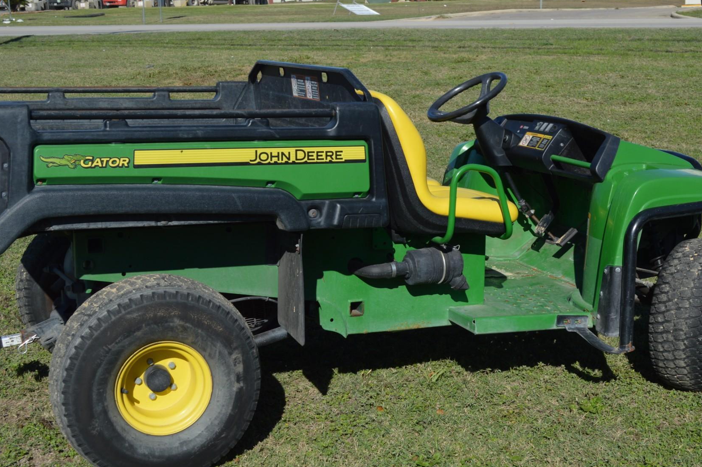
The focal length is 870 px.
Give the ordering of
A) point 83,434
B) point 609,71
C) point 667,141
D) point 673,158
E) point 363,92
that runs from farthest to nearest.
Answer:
point 609,71
point 667,141
point 673,158
point 363,92
point 83,434

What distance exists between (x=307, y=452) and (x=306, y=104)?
173 cm

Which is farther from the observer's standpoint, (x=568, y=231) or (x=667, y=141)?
(x=667, y=141)

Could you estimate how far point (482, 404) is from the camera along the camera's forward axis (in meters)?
4.22

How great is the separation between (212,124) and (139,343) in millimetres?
1414

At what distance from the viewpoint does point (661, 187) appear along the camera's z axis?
4.11 meters

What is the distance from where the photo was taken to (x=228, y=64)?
15113 mm

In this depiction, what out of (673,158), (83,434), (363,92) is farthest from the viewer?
(673,158)

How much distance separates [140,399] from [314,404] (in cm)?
100

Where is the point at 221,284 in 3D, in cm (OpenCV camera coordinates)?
(-57, 22, 381)

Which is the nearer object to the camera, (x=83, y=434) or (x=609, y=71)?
(x=83, y=434)

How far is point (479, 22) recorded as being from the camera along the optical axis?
23927 mm

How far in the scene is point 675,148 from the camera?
32.6 feet

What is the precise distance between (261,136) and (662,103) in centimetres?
975

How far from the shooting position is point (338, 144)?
3.55 m

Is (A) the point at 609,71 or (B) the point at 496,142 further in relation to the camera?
(A) the point at 609,71

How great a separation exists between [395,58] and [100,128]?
12056 mm

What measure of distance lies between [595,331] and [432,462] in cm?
149

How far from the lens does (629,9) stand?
108ft

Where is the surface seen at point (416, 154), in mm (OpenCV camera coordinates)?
(289, -350, 3845)

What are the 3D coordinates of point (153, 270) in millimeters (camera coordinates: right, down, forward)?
(-835, 156, 3711)

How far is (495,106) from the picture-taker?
1211 cm

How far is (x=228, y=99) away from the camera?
190 inches
